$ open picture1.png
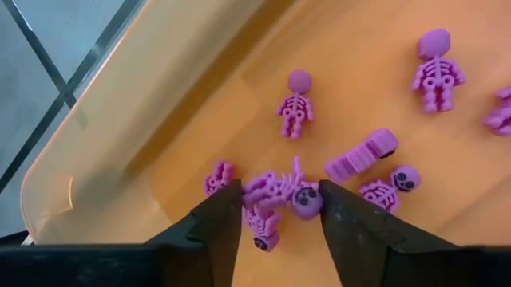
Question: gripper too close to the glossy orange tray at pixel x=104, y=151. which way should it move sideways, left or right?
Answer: right

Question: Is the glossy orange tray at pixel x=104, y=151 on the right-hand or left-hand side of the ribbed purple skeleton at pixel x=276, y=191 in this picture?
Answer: left

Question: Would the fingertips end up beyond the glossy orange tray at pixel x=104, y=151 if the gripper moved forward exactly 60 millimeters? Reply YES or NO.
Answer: YES.

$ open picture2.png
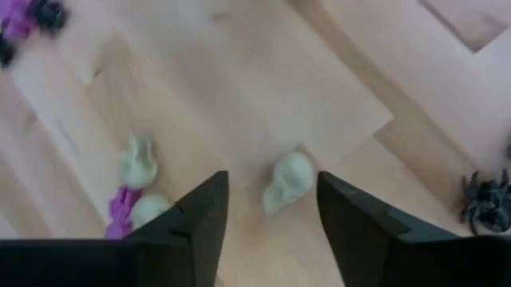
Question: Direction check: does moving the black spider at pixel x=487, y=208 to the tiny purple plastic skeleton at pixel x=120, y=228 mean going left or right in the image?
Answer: left

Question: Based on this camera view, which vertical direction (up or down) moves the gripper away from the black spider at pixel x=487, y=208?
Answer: up

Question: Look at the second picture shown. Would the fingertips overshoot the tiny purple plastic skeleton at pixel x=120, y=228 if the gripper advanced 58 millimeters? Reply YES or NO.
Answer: YES.

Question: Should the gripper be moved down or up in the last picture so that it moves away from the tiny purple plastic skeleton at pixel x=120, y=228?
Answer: up

